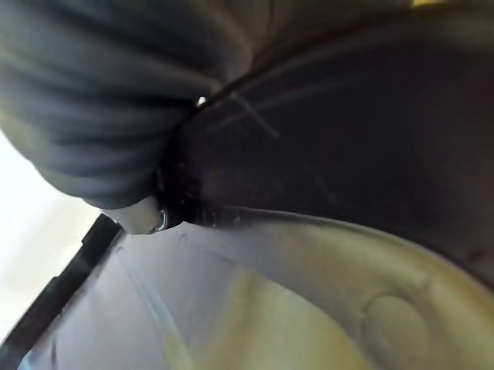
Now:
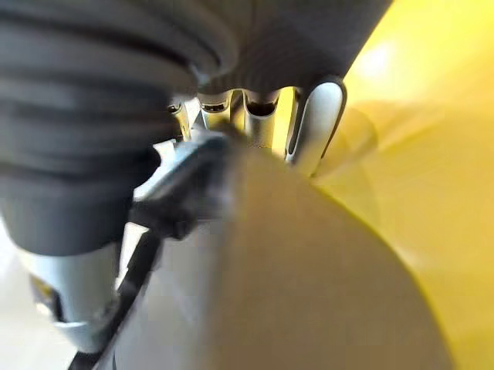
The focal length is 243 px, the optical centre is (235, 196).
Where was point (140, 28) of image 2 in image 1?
on the gripper
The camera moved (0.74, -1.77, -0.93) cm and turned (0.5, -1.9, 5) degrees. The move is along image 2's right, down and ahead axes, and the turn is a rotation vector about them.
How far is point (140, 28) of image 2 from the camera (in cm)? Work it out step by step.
Same point in image 1: it moves with the camera, so can't triangulate
Depth by eye ≈ 4.7 cm
